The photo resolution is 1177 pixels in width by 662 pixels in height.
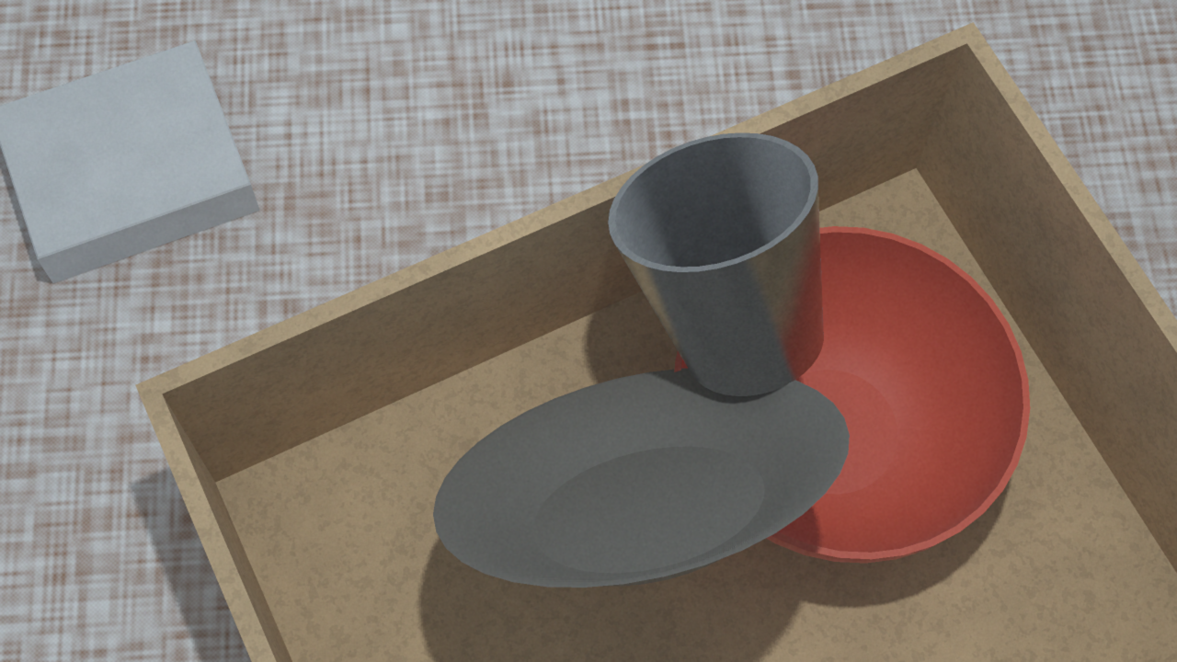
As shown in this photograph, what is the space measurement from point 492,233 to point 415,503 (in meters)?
0.15

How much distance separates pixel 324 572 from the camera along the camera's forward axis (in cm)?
78.0

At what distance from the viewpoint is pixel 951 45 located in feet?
2.49

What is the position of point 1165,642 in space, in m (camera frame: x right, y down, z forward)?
(0.264, 0.142, 0.774)

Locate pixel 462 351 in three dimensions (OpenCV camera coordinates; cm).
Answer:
(-6.0, 1.0, 79.7)

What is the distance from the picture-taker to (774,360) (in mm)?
705

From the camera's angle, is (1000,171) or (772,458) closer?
(772,458)

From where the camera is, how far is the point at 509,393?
81.5 cm

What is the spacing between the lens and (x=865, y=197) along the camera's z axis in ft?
2.82

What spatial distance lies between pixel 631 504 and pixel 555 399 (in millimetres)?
79

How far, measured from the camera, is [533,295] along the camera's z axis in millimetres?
779

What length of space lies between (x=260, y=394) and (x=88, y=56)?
261mm

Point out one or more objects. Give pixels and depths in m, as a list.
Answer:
- box [123,162]: 0.831 m
- plate [638,481]: 0.710 m

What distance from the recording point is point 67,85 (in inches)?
33.37

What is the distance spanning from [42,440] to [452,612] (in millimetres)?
214

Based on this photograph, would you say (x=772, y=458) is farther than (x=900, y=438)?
No

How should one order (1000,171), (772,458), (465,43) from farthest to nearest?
1. (465,43)
2. (1000,171)
3. (772,458)

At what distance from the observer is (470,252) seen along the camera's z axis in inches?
28.15
